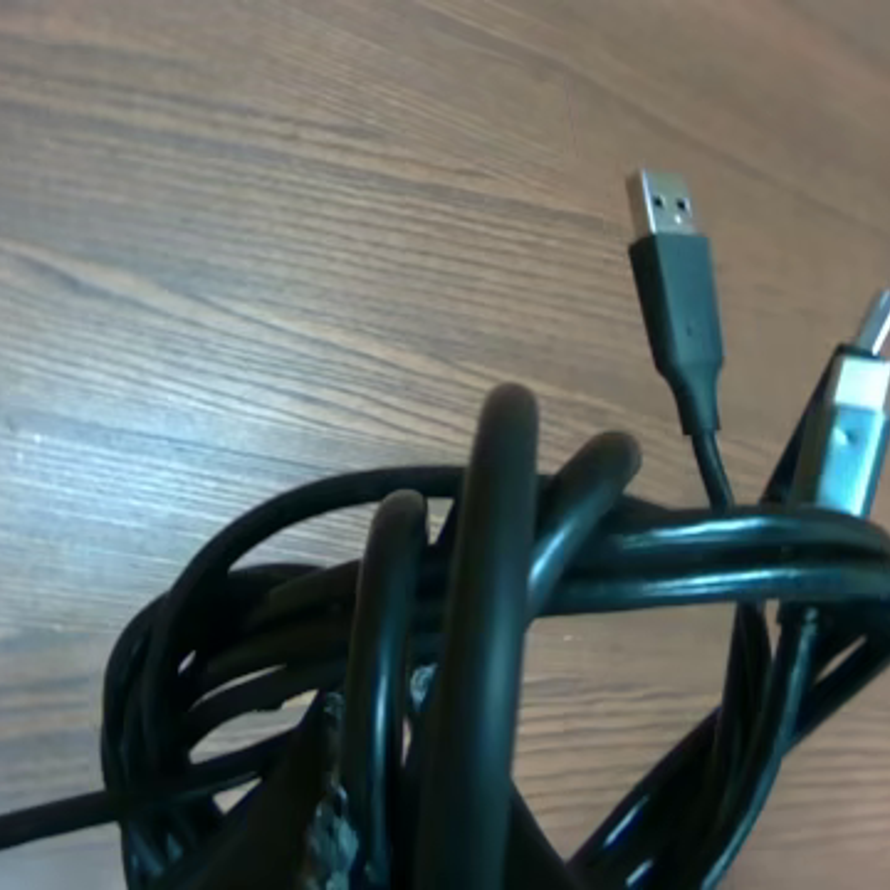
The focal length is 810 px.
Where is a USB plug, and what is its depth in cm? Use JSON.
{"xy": [673, 238], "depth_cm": 13.4}
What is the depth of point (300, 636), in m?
0.111
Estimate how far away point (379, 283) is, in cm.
42.9
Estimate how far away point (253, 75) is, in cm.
41.9
